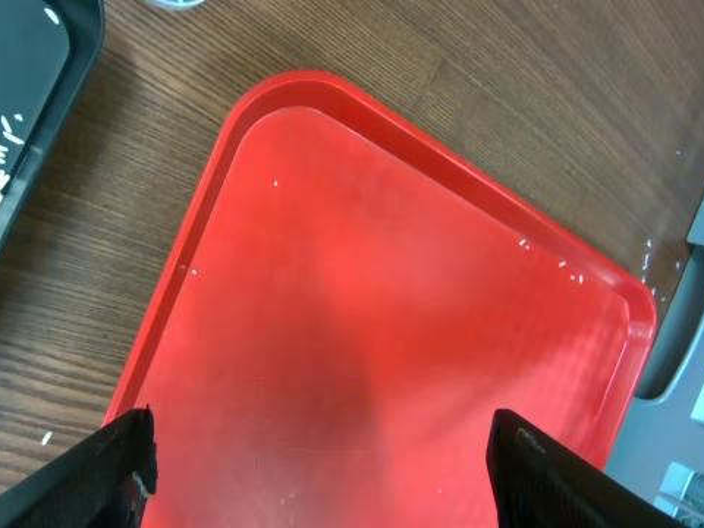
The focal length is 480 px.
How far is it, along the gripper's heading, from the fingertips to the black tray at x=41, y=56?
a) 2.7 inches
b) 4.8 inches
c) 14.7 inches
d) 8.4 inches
b
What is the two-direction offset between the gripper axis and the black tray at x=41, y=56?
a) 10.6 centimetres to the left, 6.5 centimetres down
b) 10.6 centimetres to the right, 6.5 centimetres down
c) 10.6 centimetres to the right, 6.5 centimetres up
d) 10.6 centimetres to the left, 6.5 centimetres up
d
